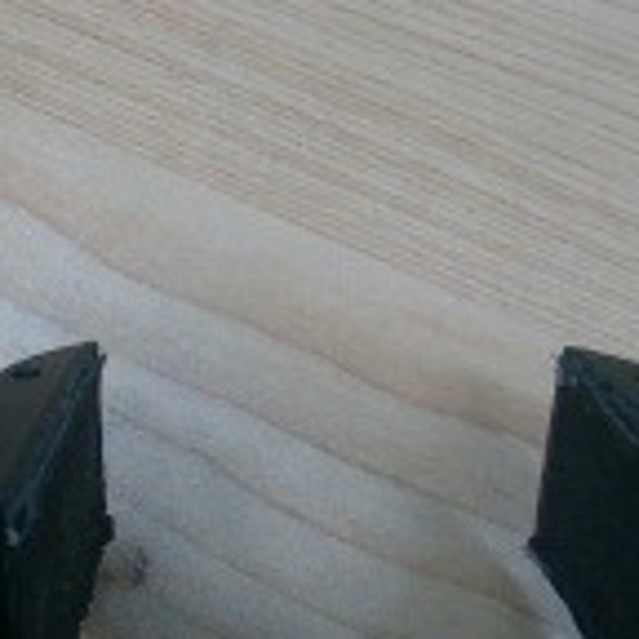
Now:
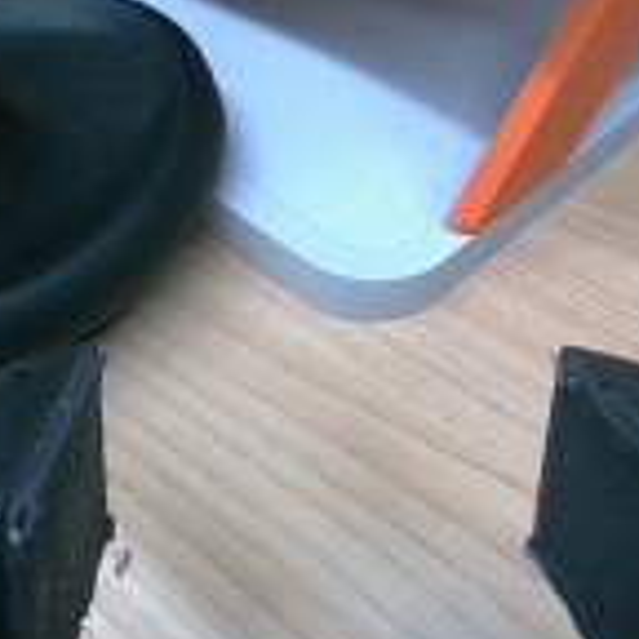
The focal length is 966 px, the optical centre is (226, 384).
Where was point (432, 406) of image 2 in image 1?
out of view
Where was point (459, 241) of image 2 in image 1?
out of view
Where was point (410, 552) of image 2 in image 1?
out of view
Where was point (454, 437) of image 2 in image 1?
out of view
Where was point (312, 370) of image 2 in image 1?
out of view
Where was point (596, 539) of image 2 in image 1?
on the gripper
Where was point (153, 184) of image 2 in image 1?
out of view
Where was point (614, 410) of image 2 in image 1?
on the gripper
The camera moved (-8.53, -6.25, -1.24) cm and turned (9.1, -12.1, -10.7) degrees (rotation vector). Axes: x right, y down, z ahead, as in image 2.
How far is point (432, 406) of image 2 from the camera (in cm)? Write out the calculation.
Match in image 1: out of view, so can't triangulate
Estimated depth ≈ 19.7 cm
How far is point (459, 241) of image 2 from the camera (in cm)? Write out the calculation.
Match in image 1: out of view, so can't triangulate
Estimated depth ≈ 21.0 cm
